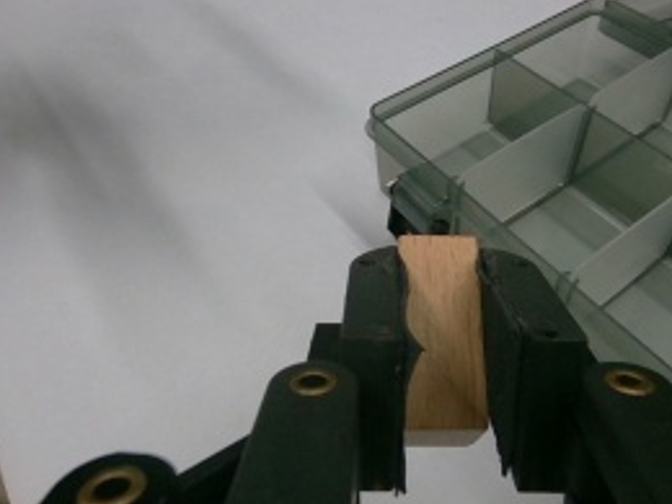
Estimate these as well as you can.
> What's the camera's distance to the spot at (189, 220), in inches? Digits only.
9.4
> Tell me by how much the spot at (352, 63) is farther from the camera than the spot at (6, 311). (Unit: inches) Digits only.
3.0
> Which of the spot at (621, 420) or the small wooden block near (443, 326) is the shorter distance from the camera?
spot at (621, 420)
